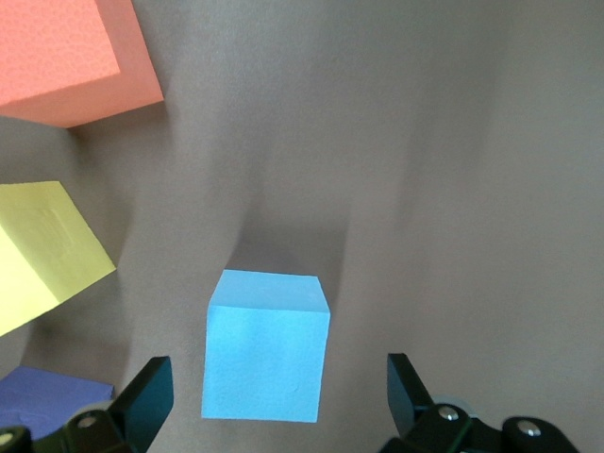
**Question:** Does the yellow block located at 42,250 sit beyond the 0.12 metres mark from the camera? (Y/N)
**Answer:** Y

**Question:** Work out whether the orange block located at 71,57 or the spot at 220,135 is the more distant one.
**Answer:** Looks like the spot at 220,135.

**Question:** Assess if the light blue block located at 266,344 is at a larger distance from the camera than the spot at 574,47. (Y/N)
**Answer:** N

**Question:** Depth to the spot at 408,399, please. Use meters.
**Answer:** Approximately 0.117 metres.

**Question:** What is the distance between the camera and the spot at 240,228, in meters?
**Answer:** Close to 0.225 metres.

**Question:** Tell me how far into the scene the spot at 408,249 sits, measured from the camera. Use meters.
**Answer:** Somewhere near 0.235 metres.

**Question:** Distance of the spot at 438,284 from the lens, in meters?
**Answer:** 0.241 metres from the camera.

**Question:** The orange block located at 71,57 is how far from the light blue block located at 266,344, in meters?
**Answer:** Somewhere around 0.146 metres.

